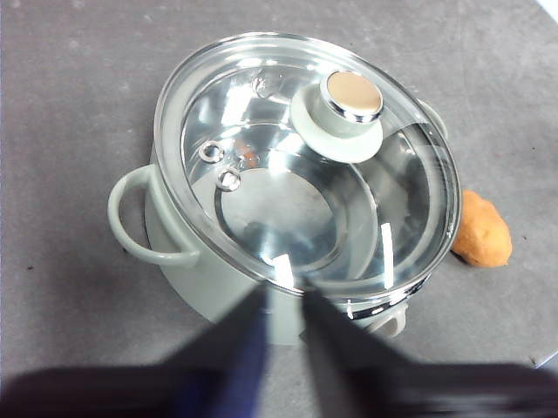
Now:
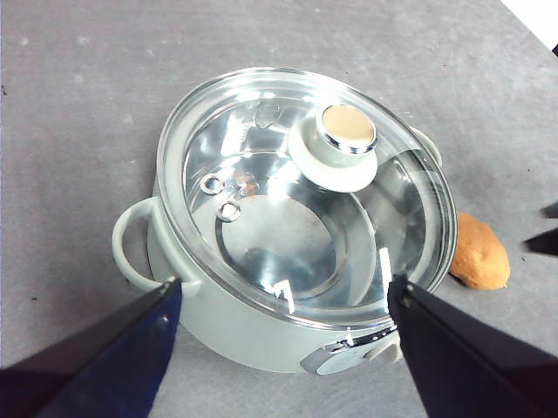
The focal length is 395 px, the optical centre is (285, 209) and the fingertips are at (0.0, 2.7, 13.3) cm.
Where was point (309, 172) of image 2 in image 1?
[312, 142]
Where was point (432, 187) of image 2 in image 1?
[438, 162]
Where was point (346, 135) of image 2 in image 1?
[351, 103]
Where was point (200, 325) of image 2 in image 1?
[199, 297]
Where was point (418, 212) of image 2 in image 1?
[421, 188]
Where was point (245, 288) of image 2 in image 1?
[245, 260]
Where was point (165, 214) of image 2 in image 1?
[162, 183]
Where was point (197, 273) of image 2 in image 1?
[196, 243]
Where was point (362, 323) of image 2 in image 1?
[363, 296]
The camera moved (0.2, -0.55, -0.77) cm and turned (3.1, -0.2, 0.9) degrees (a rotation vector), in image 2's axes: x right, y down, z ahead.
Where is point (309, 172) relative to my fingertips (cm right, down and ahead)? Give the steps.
Same point in image 1: (312, 142)
Lens distortion: small
Without the rotation = (312, 142) rotated by (-3.1, 0.2, -0.9) degrees = (312, 163)
Shift in y = 163 - 172 = -9 px, too small to triangulate
Estimated depth ≈ 27.5 cm
Right of the camera = (x - centre x) * depth / focal length = (309 - 285) * 27.5 / 395 = 1.7 cm
Down from the camera = (y - centre y) * depth / focal length = (172 - 209) * 27.5 / 395 = -2.6 cm
From the fingertips = (right, down, depth) - fingertips = (1.7, -2.6, 27.5) - (0.0, 2.7, 13.3) = (1.7, -5.3, 14.2) cm
Between the fingers? no
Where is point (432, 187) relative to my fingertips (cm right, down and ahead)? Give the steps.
Same point in image 1: (438, 162)
Lens distortion: small
Without the rotation = (438, 162) rotated by (-3.1, 0.2, -0.9) degrees = (438, 181)
Shift in x = 438 - 432 = 6 px, too small to triangulate
Estimated depth ≈ 35.2 cm
Right of the camera = (x - centre x) * depth / focal length = (432 - 285) * 35.2 / 395 = 13.1 cm
Down from the camera = (y - centre y) * depth / focal length = (187 - 209) * 35.2 / 395 = -2.0 cm
From the fingertips = (right, down, depth) - fingertips = (13.1, -2.0, 35.2) - (0.0, 2.7, 13.3) = (13.1, -4.7, 21.9) cm
Between the fingers? no
